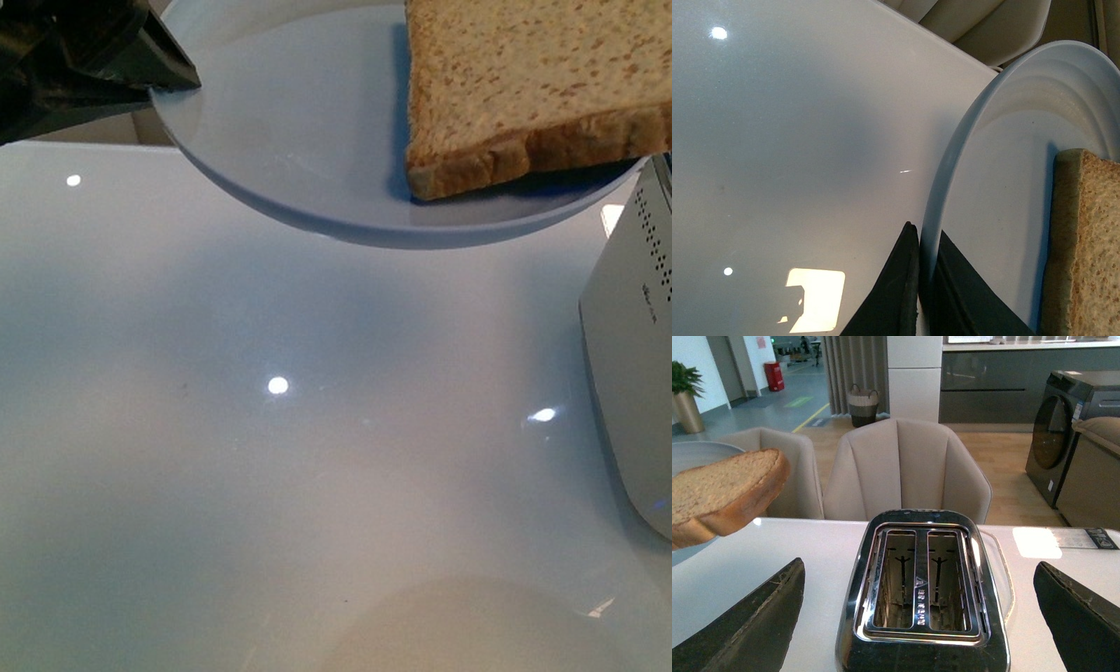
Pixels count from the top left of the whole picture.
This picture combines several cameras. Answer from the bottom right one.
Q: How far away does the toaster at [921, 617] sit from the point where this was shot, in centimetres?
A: 25.6 cm
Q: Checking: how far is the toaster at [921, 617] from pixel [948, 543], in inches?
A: 5.3 in
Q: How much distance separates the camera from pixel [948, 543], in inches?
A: 14.6 in
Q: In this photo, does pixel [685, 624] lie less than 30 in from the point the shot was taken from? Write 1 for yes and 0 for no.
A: 1
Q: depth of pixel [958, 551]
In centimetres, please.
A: 34.0 cm
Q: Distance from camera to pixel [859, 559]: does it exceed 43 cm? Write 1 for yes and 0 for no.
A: 0
